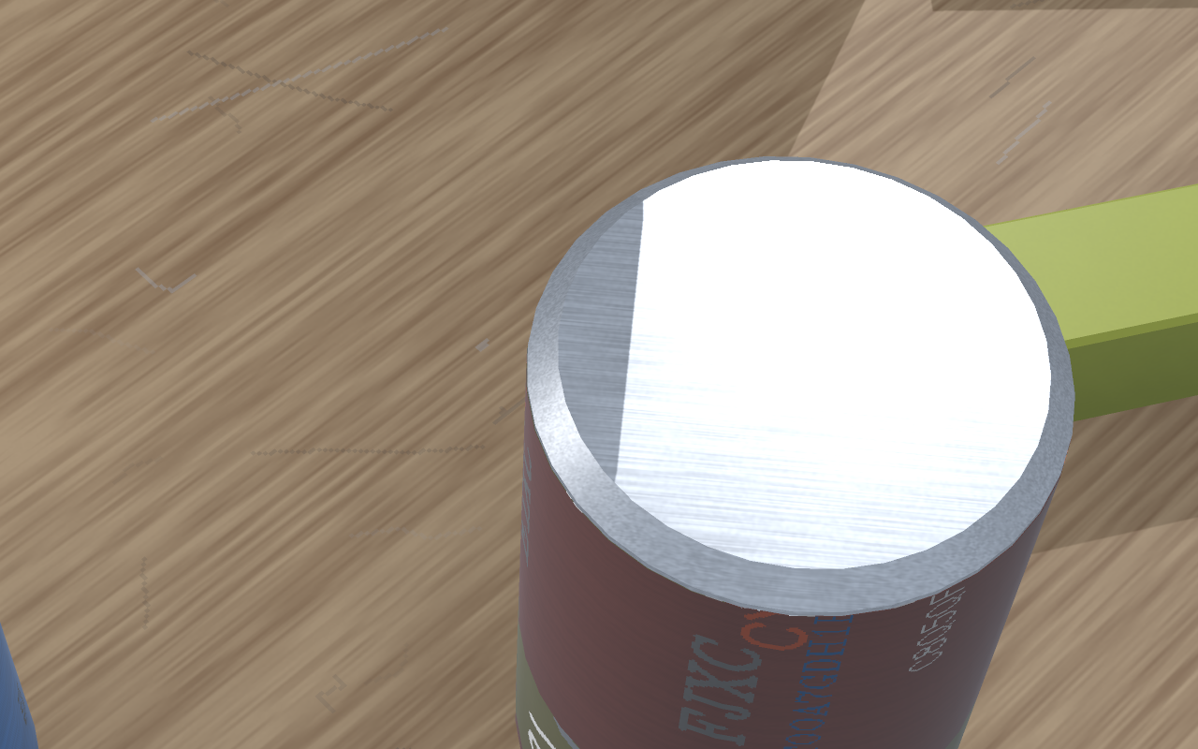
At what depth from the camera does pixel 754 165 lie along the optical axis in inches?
13.66

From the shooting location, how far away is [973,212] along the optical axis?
0.484 metres

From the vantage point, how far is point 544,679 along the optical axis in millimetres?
371

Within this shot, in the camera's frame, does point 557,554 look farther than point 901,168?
No

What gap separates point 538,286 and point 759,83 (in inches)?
2.68

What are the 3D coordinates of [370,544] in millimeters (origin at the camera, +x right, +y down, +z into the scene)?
(-40, 30, 436)

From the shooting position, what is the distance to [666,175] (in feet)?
1.594

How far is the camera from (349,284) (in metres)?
0.468

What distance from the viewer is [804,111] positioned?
0.497 metres

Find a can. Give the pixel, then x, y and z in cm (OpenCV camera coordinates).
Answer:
(780, 464), at (2.3, 1.2, 31.9)

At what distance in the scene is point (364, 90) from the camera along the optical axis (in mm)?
495

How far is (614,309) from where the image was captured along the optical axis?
0.332 metres

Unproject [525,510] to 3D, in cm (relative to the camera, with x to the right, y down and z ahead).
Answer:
(-1.0, 1.9, 35.2)

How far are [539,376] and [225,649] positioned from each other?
0.395 ft

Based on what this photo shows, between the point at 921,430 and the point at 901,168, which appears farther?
the point at 901,168

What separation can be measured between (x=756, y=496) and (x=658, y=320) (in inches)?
1.18
